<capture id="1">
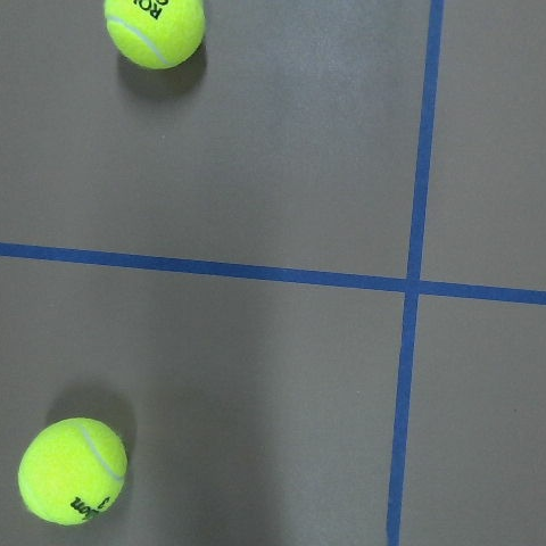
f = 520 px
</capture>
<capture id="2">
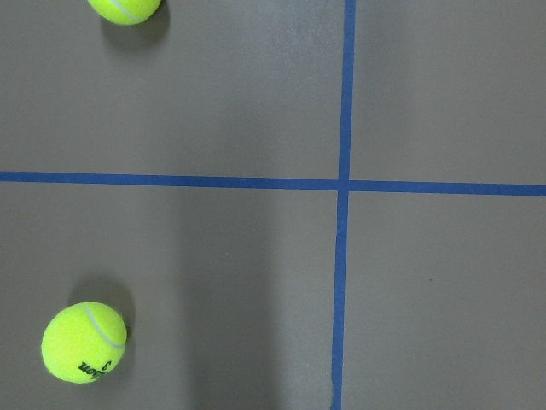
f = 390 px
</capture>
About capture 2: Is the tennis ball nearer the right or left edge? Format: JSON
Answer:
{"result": "left"}
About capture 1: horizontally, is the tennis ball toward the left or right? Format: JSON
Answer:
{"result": "left"}
